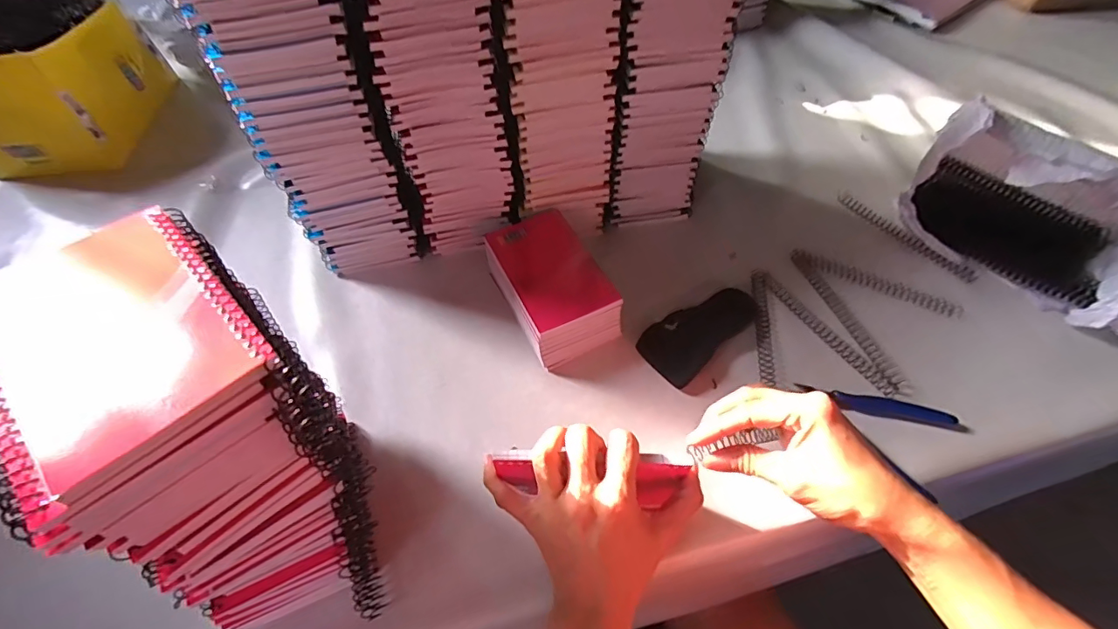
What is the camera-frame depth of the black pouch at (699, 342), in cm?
47.0
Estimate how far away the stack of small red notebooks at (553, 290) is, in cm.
47.4
